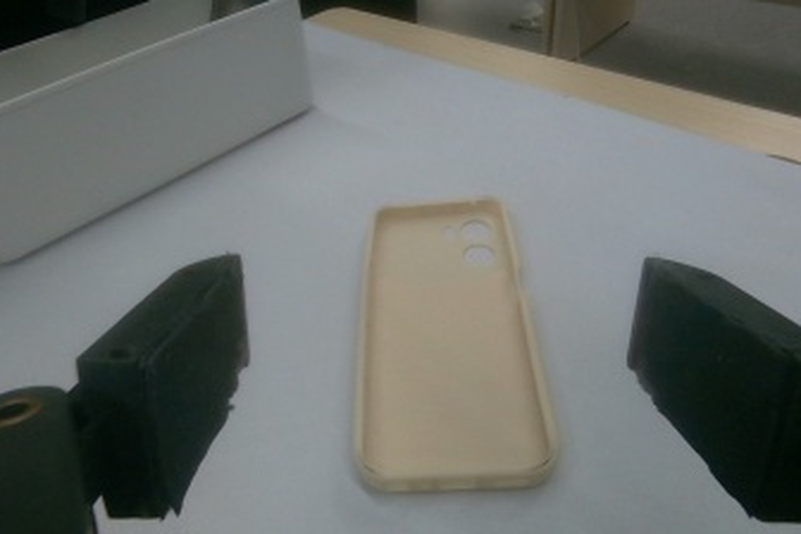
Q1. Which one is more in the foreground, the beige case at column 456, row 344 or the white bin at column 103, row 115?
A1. the beige case

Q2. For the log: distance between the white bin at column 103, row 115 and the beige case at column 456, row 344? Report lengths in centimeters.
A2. 25.9 cm

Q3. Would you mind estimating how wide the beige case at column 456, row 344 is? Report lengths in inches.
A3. 3.2 in

